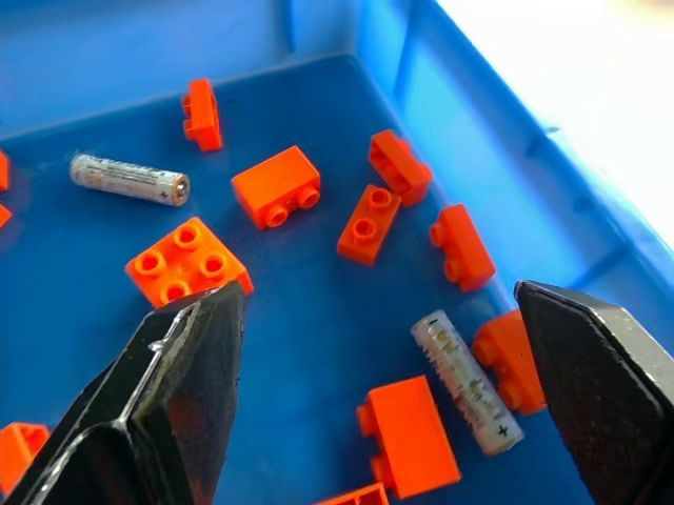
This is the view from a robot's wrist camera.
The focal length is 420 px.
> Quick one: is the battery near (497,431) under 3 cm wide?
Yep
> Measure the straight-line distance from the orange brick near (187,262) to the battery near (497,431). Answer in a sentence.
I'd say 11.4 cm.
